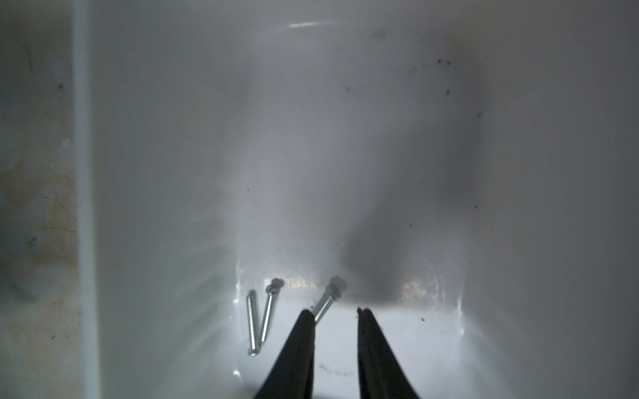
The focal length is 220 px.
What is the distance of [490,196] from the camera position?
0.115 m

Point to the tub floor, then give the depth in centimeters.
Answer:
[345,173], 12.0 centimeters

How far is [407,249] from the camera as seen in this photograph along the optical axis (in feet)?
0.398

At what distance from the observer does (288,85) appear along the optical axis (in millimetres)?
120

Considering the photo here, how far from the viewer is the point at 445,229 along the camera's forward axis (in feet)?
0.388

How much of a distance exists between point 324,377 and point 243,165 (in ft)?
0.412

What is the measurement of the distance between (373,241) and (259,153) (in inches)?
3.07

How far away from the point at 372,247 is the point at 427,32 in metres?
0.106

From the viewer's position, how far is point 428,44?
4.40 inches

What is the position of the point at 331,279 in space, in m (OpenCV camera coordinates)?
(0.003, 0.044, 0.127)

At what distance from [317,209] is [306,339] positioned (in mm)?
62

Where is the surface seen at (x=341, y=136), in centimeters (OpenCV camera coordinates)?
(0.8, -2.9, 11.9)

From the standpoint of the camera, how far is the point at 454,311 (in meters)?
0.121

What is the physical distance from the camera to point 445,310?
0.122 metres

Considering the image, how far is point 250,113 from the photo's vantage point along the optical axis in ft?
0.405
